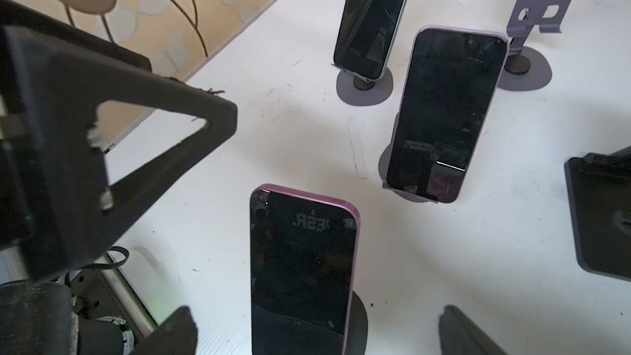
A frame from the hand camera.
Prompt: down or up in the image to keep the gripper away from the dark round-based phone stand seen at (358,335)?
Response: up

Prompt: Is the dark round-based phone stand seen at (358,335) on the left-hand side of the gripper? Reply YES or NO.
Response: NO

Prompt: If the gripper's fingertips can travel only 3 in, is the purple-cased phone out of reach? Reply YES or NO.
Response: YES

